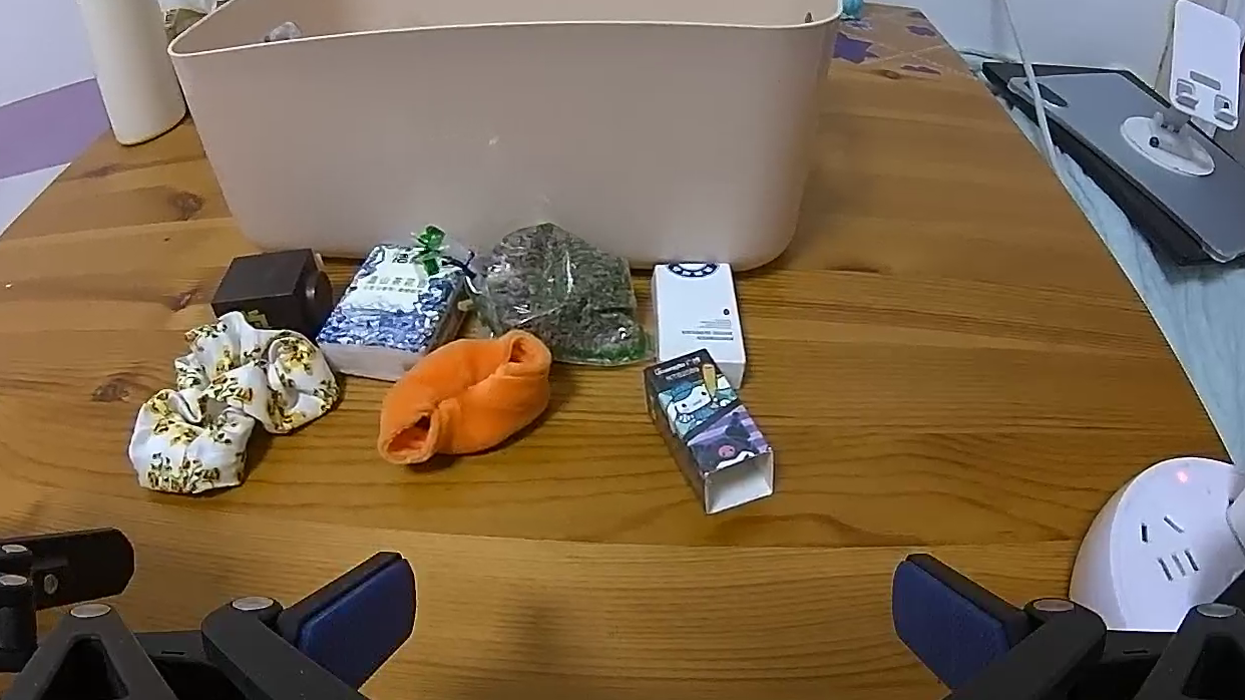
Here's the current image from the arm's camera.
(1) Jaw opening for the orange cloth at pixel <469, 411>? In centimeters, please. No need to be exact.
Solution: Approximately 4cm.
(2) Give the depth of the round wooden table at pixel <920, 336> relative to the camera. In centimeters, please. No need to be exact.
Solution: About 30cm.
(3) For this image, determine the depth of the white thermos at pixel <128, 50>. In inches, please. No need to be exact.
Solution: It's roughly 16in from the lens.
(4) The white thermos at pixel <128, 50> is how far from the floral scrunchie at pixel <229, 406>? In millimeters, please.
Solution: It's about 384mm.
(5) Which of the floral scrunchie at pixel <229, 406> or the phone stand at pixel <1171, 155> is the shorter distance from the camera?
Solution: Going with the floral scrunchie.
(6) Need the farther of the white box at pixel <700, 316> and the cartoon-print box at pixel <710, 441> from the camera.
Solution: The white box lies farther out.
